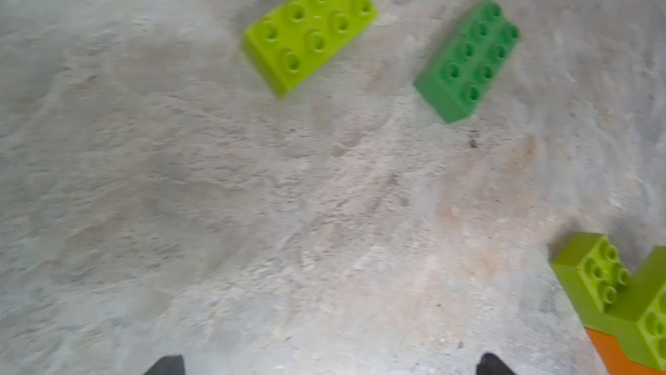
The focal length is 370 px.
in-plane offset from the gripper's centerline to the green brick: Right 7.5 cm, up 4.1 cm.
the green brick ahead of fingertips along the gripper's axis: 13.7 cm.
